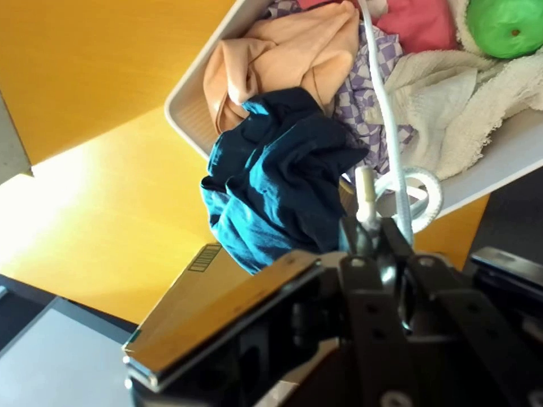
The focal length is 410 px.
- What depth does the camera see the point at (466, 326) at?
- Looks like 8.9cm.
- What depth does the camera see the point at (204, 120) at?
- Looks like 47.7cm.
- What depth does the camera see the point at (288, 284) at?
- Looks like 11.5cm.
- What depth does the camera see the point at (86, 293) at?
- Looks like 113.9cm.
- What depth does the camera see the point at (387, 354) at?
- Looks like 8.1cm.
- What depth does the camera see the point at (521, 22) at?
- Looks like 34.5cm.
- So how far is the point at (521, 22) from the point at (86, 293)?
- Somewhere around 113.3cm.
